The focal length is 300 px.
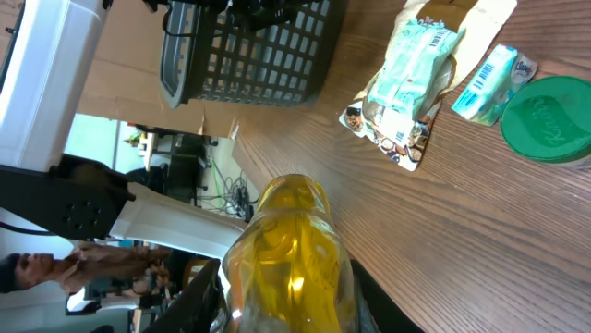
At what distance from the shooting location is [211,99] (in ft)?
1.694

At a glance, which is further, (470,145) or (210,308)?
(470,145)

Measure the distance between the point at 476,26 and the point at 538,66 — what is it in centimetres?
8.5

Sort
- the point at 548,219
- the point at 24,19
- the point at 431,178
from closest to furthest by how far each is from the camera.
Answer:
the point at 24,19, the point at 548,219, the point at 431,178

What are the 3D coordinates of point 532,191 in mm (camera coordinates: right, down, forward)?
(242, 26, 299)

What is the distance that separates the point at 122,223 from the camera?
35.4cm

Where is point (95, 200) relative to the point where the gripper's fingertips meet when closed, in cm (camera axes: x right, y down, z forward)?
(-21.4, 0.3, 22.8)

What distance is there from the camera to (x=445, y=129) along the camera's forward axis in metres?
0.383

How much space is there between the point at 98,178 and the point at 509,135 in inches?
16.21

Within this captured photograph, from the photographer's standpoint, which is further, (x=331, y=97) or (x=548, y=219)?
(x=331, y=97)

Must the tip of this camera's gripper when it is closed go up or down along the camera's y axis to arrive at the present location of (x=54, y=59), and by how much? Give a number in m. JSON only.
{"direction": "up", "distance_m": 0.134}

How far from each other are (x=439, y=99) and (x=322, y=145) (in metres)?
0.254

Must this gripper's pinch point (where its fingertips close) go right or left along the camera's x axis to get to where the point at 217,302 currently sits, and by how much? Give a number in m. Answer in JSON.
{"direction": "left", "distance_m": 0.022}

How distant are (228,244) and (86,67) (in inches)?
11.25

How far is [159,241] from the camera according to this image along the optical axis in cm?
39.3

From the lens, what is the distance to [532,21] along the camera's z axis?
1.028 ft

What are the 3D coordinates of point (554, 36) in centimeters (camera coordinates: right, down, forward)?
(26.1, -12.8, 29.6)

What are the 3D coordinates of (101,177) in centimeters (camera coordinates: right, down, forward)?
(-21.9, 1.4, 34.0)

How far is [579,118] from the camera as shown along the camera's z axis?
0.698 feet

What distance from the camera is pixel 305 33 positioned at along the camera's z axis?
1.764ft

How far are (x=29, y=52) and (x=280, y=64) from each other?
1.161ft

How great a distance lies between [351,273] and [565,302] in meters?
0.311

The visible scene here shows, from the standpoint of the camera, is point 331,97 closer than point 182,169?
Yes

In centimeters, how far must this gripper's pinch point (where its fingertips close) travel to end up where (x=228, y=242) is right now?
37.3

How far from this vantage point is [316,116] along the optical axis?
2.060 ft

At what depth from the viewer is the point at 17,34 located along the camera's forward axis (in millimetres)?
273

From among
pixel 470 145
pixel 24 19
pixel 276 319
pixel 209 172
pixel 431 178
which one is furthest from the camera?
pixel 209 172
